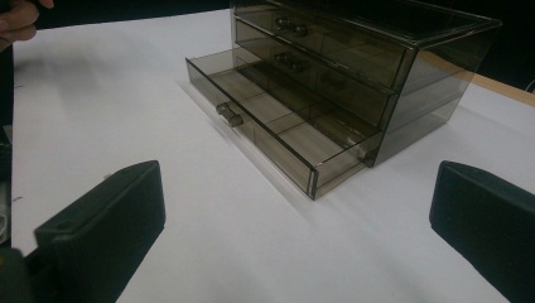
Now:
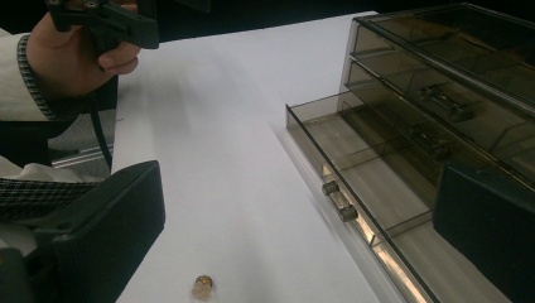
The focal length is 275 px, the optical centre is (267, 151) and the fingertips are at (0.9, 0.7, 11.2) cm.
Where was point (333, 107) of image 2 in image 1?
[230, 63]
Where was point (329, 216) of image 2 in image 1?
[224, 130]
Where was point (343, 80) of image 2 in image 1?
[233, 38]
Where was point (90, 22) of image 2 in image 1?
out of view
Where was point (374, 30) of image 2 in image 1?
out of view
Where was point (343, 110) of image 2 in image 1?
[239, 66]
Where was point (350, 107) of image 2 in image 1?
[246, 63]
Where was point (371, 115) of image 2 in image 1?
[263, 65]
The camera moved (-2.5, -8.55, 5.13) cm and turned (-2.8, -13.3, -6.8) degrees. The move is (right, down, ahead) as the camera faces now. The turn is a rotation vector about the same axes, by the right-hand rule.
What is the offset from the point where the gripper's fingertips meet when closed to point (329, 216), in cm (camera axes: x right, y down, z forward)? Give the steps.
Match in image 1: (224, 130)
Lens distortion: small
Without the rotation = (224, 130) rotated by (2.8, 13.3, 6.8) degrees = (292, 115)
Parallax in y = 115 - 216 = -101 px
Pixels from centre = 115 - 151 = -36 px
Depth = (focal length * move down - pixels from centre * move ahead) / parallax = (275 * (-8.55) - (-36) * 5.13) / (-101) = (-2351.25 - (-184.68)) / (-101) = -2166.57 / (-101) = 21.5 cm
Right of the camera = (x - centre x) * depth / focal length = (329 - 267) * 21.5 / 275 = 4.8 cm
Down from the camera = (y - centre y) * depth / focal length = (216 - 151) * 21.5 / 275 = 5.1 cm
Offset = (right, down, depth) - fingertips = (4.8, 5.1, 21.5) - (0.9, 0.7, 11.2) = (3.9, 4.4, 10.3) cm
Between the fingers? no
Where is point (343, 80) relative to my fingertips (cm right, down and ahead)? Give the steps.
Match in image 1: (233, 38)
Lens distortion: small
Without the rotation = (233, 38) rotated by (2.8, 13.3, 6.8) degrees = (312, 22)
Parallax in y = 22 - 80 = -58 px
Pixels from centre = 22 - 151 = -129 px
Depth = (focal length * move down - pixels from centre * move ahead) / parallax = (275 * (-8.55) - (-129) * 5.13) / (-58) = (-2351.25 - (-661.77)) / (-58) = -1689.48 / (-58) = 29.1 cm
Right of the camera = (x - centre x) * depth / focal length = (343 - 267) * 29.1 / 275 = 8.0 cm
Down from the camera = (y - centre y) * depth / focal length = (80 - 151) * 29.1 / 275 = -7.5 cm
Offset = (right, down, depth) - fingertips = (8.0, -7.5, 29.1) - (0.9, 0.7, 11.2) = (7.1, -8.2, 17.9) cm
Between the fingers? no
